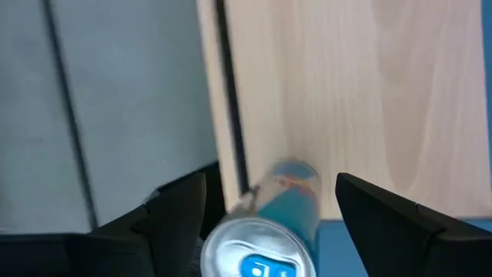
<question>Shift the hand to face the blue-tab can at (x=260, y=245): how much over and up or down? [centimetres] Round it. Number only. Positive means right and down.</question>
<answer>(0, 2)</answer>
